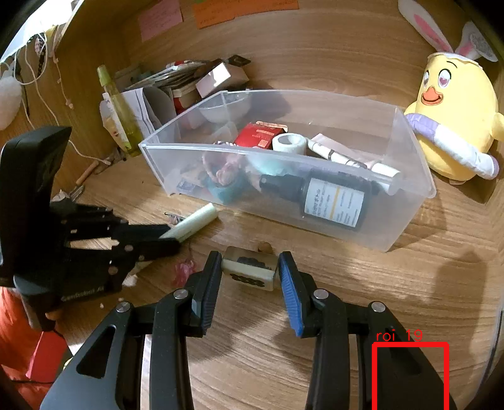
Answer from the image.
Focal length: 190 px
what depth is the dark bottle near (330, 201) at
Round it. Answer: 5 inches.
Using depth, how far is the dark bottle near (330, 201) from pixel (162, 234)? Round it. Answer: 6 inches.
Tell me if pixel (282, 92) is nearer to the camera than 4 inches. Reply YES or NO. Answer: NO.
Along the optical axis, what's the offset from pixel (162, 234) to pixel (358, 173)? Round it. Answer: -3 inches.
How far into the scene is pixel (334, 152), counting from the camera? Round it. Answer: 6 inches.
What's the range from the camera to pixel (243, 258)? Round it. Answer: 5 inches.
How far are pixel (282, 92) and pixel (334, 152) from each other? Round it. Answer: 5 inches.
